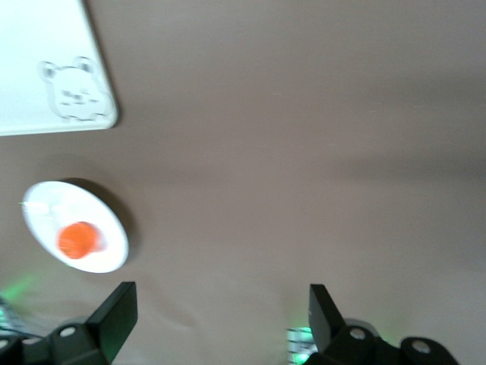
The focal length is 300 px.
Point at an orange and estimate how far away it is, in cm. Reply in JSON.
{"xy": [77, 239], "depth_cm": 57.6}
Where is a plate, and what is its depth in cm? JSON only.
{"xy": [46, 205], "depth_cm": 59.6}
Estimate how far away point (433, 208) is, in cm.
43.5
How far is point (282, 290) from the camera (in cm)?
58.4
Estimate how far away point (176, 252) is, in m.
0.604
